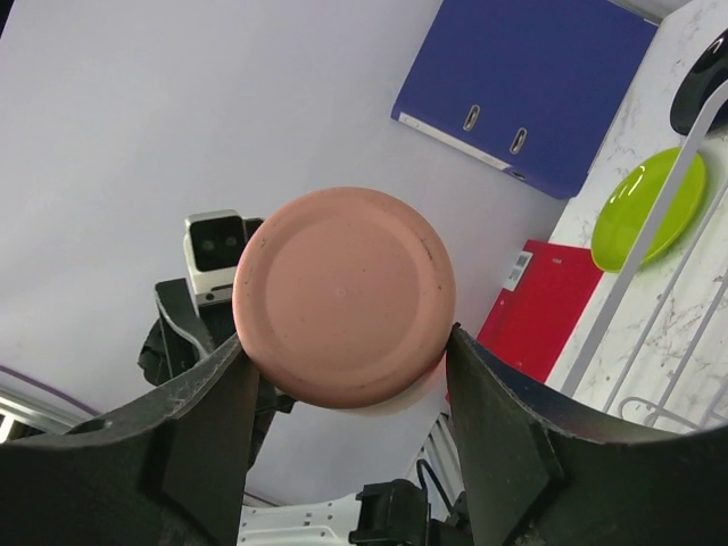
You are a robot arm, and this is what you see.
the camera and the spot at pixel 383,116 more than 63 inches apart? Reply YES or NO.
NO
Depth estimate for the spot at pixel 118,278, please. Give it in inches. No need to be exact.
30
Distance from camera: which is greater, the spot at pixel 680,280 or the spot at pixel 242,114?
spot at pixel 242,114
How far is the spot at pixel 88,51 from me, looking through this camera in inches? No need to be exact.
27
